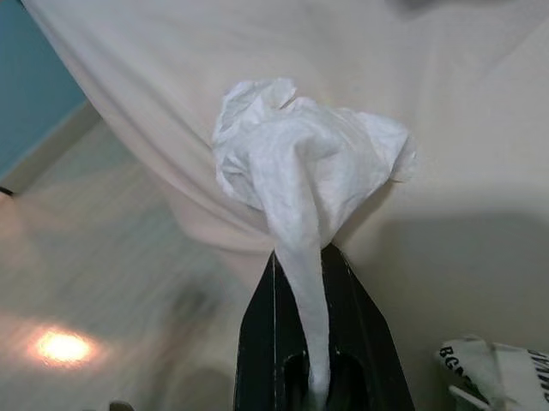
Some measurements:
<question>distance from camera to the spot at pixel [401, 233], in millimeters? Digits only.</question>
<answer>100</answer>
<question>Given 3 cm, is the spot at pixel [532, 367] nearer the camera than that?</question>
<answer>No</answer>
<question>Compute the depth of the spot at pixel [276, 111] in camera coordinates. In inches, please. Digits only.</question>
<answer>4.1</answer>
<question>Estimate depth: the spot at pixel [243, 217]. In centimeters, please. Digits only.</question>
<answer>11.8</answer>
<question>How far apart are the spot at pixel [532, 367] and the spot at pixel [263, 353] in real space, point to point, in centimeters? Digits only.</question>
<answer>5.4</answer>
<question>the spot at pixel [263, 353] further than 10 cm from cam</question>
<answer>No</answer>
